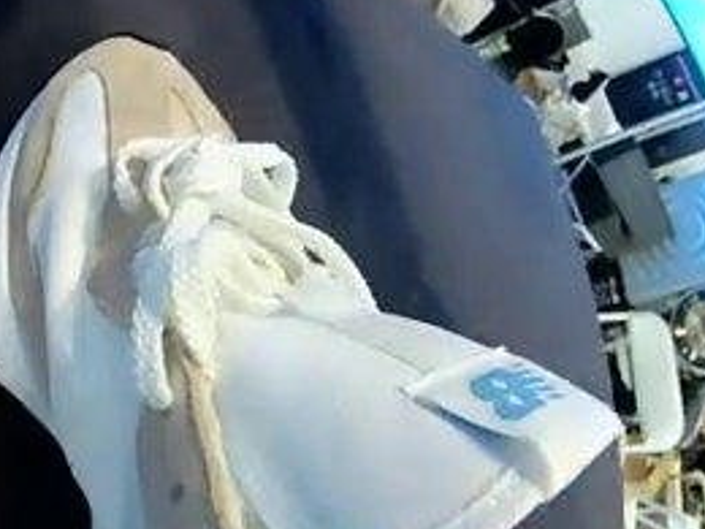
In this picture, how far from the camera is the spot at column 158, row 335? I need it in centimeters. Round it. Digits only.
9
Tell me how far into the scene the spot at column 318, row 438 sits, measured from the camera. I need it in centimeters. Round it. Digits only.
8
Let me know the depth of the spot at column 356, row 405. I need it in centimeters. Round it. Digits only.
8
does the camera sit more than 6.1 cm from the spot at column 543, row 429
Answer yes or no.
yes
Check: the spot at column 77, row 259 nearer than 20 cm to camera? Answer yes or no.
yes
